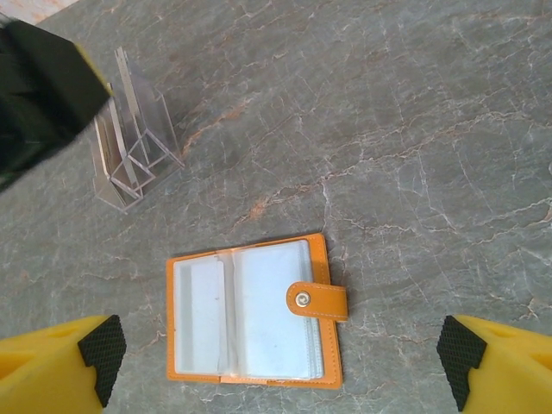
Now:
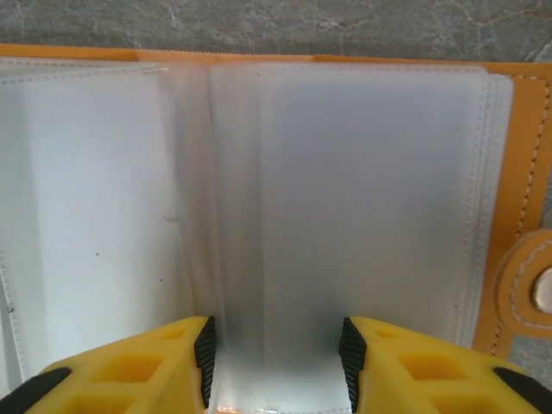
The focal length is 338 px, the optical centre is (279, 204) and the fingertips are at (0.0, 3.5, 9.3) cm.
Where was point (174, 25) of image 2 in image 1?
[226, 242]
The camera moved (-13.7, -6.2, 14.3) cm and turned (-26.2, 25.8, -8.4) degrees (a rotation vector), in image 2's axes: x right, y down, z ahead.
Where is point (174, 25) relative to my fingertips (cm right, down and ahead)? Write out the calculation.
In image 1: (226, 242)
Lens distortion: small
Without the rotation = (226, 242) rotated by (26.2, -25.8, 8.4) degrees = (38, 46)
Disparity in x = 38 - 174 = -136 px
Pixels from centre = 38 - 279 = -241 px
Depth = (focal length * move right - pixels from centre * move ahead) / disparity = (338 * (-13.7) - (-241) * 14.3) / (-136) = (-4630.6 - (-3446.3)) / (-136) = -1184.3 / (-136) = 8.7 cm
Right of the camera = (x - centre x) * depth / focal length = (174 - 279) * 8.7 / 338 = -2.7 cm
Down from the camera = (y - centre y) * depth / focal length = (25 - 204) * 8.7 / 338 = -4.6 cm
From the fingertips = (right, down, depth) - fingertips = (-2.7, -4.6, 8.7) - (0.0, 3.5, 9.3) = (-2.7, -8.1, -0.6) cm
If I closed now, would that point be between the fingertips? no
